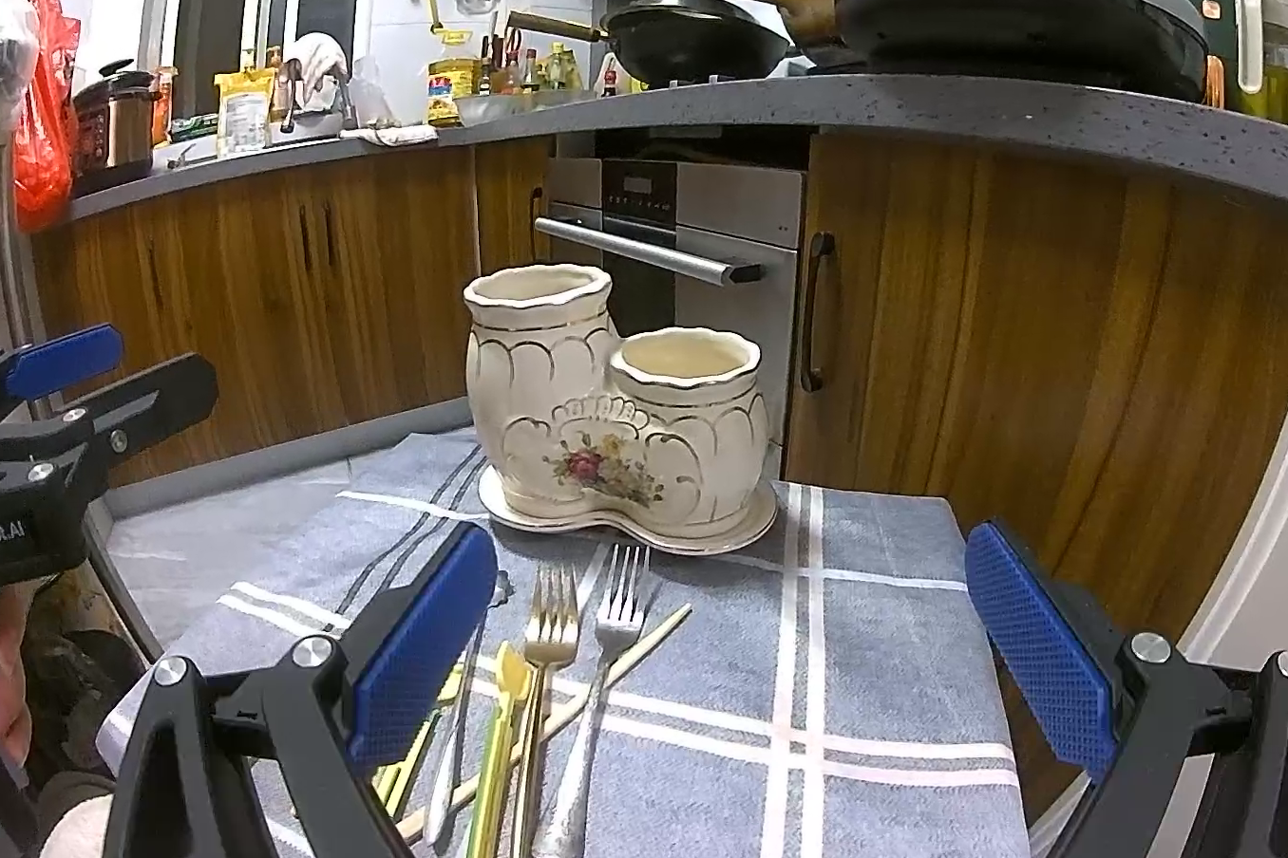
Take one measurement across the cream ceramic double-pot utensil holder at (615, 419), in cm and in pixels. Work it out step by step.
True span ≈ 16.1 cm
Edge pixels: (472, 415), (765, 404)
Apparent span = √((765 - 472)² + (415 - 404)²) = 293 px
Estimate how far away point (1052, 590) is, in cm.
8.0
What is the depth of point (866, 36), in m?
0.388
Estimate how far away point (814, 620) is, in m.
0.283
